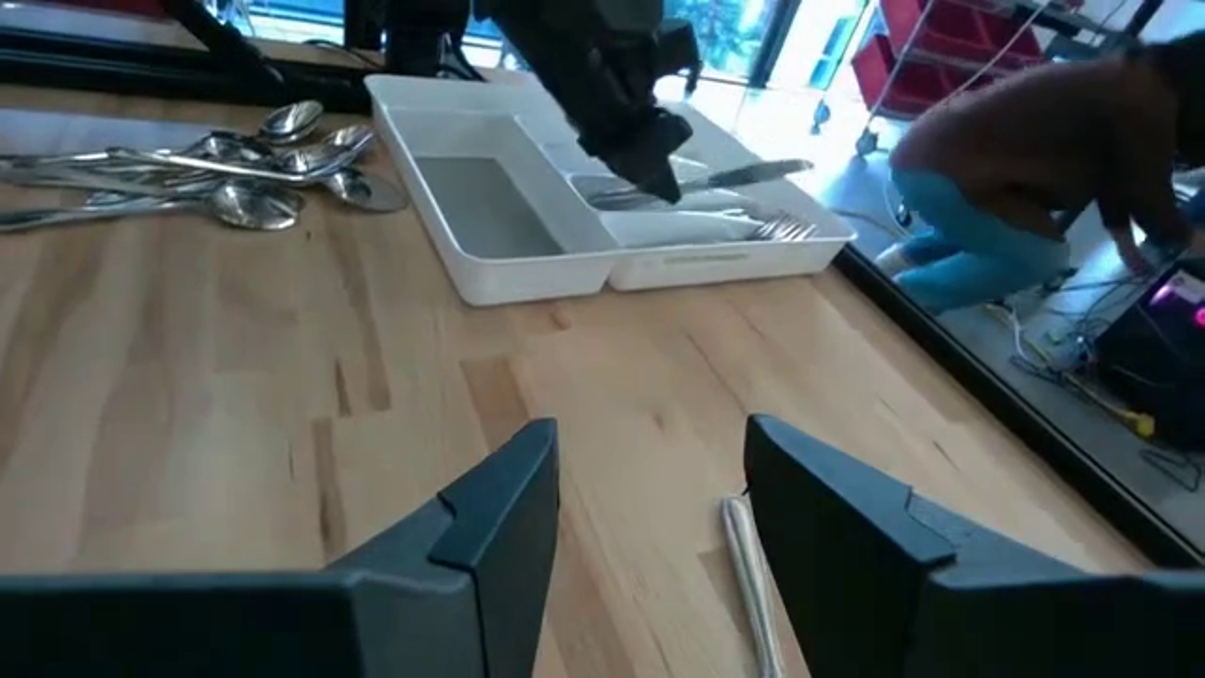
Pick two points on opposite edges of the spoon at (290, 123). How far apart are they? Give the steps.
Physical span ≈ 5.9 cm
Edges: (258, 134), (320, 114)
Span in the image = √((320 − 258)² + (134 − 114)²) = 65 px
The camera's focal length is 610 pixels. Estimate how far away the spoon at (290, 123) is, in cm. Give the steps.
Distance from the camera = focal length × physical span ÷ span in the image = 610 × 5.9 ÷ 65 = 55.4 cm
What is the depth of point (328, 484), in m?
0.29
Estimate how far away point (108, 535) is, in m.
0.25
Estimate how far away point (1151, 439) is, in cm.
205.0
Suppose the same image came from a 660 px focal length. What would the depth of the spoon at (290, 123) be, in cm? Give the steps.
Distance from the camera = focal length × physical span ÷ span in the image = 660 × 5.9 ÷ 65 = 59.9 cm
